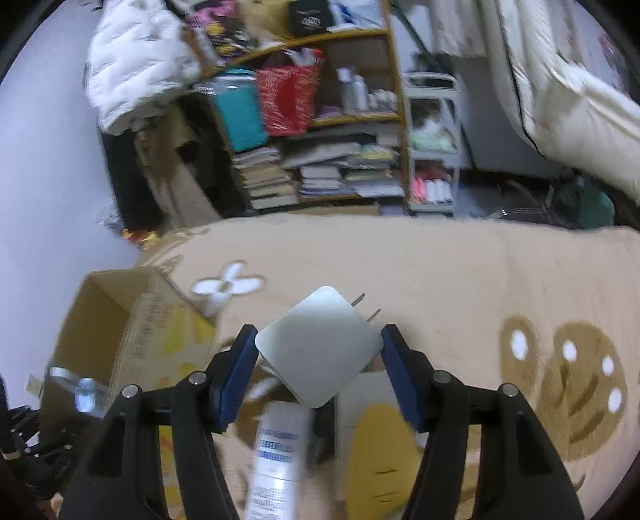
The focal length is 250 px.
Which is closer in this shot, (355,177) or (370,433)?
(370,433)

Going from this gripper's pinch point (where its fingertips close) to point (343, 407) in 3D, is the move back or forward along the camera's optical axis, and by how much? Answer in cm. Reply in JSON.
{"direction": "forward", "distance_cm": 3.4}

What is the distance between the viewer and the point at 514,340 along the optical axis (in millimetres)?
173

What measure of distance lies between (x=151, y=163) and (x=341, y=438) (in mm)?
1047

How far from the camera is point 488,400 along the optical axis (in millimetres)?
61

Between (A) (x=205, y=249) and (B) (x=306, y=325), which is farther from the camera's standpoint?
(A) (x=205, y=249)

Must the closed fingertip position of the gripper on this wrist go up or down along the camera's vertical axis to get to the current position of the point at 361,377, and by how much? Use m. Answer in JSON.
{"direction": "down", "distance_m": 0.051}

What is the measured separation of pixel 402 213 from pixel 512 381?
92.3 centimetres

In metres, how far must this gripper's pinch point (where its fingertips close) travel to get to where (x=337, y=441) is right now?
0.098

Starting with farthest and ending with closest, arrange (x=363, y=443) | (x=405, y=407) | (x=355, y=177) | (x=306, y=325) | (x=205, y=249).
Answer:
(x=355, y=177)
(x=205, y=249)
(x=363, y=443)
(x=306, y=325)
(x=405, y=407)

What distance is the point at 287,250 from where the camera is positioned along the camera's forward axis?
32.6 centimetres

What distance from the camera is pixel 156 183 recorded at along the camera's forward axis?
2.669 ft

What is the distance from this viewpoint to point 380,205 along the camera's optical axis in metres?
1.007

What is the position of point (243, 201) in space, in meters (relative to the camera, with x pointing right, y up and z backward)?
(-0.357, 0.297, -1.079)

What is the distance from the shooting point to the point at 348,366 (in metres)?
0.107

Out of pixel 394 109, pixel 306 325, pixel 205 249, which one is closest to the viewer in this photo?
pixel 306 325

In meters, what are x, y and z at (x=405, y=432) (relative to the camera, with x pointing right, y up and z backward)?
(0.061, -0.119, -0.139)

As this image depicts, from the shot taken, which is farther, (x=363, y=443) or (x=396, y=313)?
(x=396, y=313)

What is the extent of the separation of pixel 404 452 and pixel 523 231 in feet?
1.058

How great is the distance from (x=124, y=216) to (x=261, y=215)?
63.2 centimetres

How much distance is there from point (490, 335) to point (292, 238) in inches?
10.81

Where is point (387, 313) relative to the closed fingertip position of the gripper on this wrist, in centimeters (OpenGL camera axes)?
(6.4, -1.0, -10.3)

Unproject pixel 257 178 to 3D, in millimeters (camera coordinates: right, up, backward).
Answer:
(-254, 354, -942)

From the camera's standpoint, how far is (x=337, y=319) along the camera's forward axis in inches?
4.63

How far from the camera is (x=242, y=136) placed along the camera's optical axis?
0.791 metres

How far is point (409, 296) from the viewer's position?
0.240 m

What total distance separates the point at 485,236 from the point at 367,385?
0.247 metres
